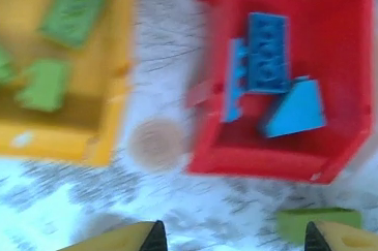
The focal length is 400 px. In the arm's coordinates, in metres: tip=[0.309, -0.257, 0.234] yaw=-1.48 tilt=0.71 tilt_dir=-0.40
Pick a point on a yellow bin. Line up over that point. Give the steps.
Yellow bin: at (19, 140)
Spot straight below the gripper: (121, 186)
Gap right in the picture ≈ -0.065 m
Gap up in the picture ≈ 0.031 m
Picture right, in the arm's axes = (cos(yaw), sin(yaw)) = (cos(-1.48), sin(-1.48)) = (0.091, -0.996)
Picture up, in the arm's axes = (-sin(yaw), cos(yaw)) = (0.996, 0.091)
Move = gap right · picture right + gap up · picture up = -0.065 · (0.091, -0.996) + 0.031 · (0.996, 0.091) = (0.025, 0.068) m
Goal = tip + move = (0.309, -0.257) + (0.025, 0.068) = (0.334, -0.189) m
Distance to move = √(0.025² + 0.068²) = 0.072 m
Lined up before moving (within 0.02 m)? 0.072 ≥ 0.02, so no
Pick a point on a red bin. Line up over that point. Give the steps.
Red bin: at (256, 156)
Spot straight below the gripper: (121, 186)
Gap right in the picture ≈ 0.090 m
Gap up in the picture ≈ 0.020 m
Picture right, in the arm's axes = (cos(yaw), sin(yaw)) = (cos(-1.48), sin(-1.48)) = (0.091, -0.996)
Picture up, in the arm's axes = (-sin(yaw), cos(yaw)) = (0.996, 0.091)
Move = gap right · picture right + gap up · picture up = 0.090 · (0.091, -0.996) + 0.020 · (0.996, 0.091) = (0.028, -0.088) m
Goal = tip + move = (0.309, -0.257) + (0.028, -0.088) = (0.337, -0.345) m
Distance to move = √(0.028² + (-0.088)²) = 0.092 m
Lined up before moving (within 0.02 m)? 0.092 ≥ 0.02, so no
